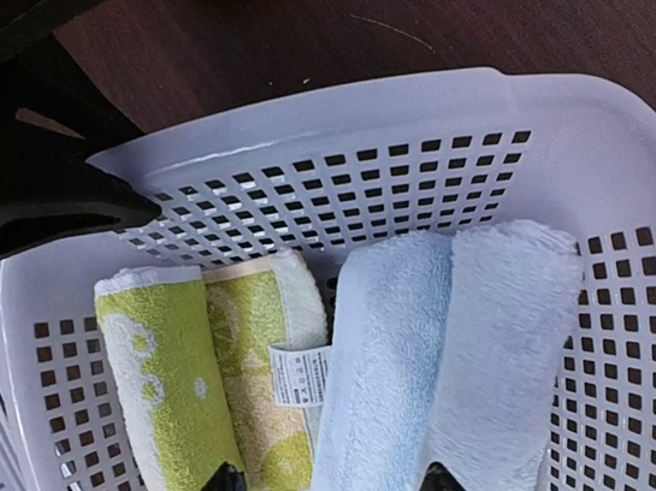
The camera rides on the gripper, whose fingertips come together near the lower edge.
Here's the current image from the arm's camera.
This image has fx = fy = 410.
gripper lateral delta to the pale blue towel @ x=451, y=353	1.8 in right
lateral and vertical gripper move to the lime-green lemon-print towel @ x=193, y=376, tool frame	2.4 in left; 1.0 in down
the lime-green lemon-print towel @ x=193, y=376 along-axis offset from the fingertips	2.9 in
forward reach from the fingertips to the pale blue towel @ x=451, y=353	2.3 in
